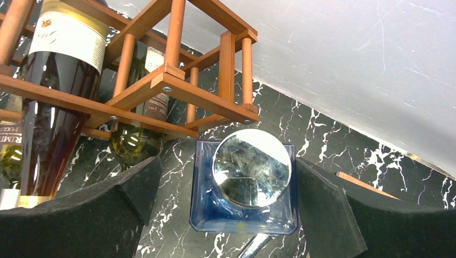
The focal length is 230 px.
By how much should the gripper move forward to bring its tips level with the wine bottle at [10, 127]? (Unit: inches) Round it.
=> I'd say 5 inches.
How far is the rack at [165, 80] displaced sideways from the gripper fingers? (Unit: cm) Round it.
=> My estimate is 5 centimetres to the left.
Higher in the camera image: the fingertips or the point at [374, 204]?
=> In the camera image, the fingertips appear higher than the point at [374, 204].
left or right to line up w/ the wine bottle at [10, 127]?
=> Left, judging by the image.
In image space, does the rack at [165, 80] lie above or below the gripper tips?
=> In the image, the rack at [165, 80] is above the gripper tips.
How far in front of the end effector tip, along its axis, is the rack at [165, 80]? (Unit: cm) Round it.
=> About 7 centimetres along the axis.
